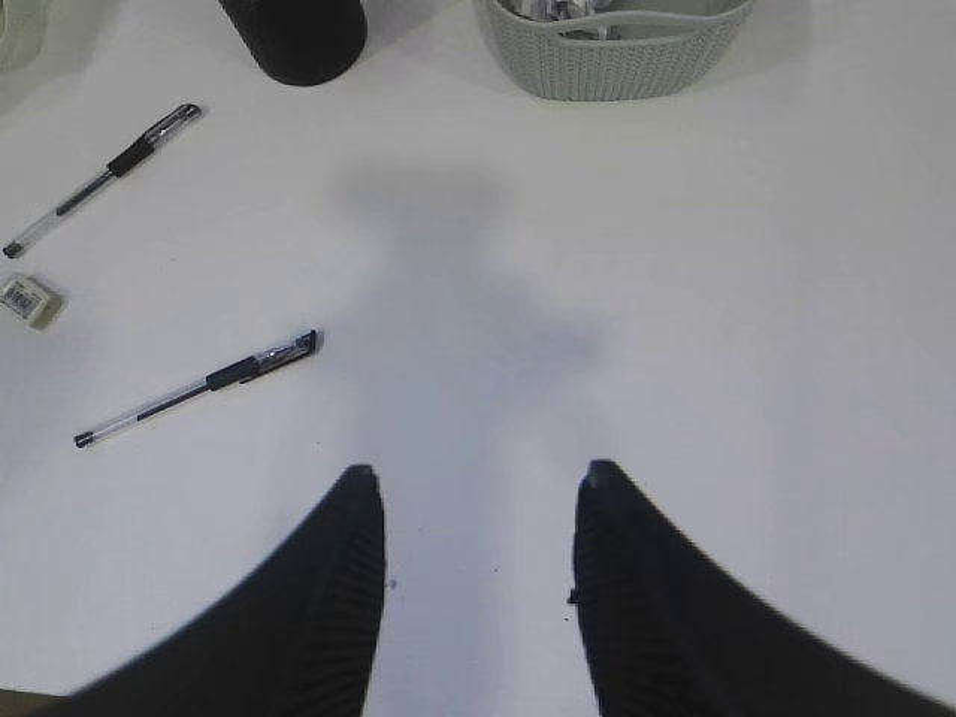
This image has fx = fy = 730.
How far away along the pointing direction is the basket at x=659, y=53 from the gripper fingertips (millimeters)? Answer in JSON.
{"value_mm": 319}
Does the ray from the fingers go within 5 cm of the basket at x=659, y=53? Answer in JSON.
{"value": false}
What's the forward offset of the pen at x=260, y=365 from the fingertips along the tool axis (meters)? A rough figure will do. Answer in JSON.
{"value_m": 0.29}
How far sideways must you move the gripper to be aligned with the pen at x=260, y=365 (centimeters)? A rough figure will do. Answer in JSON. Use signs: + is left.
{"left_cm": 12}
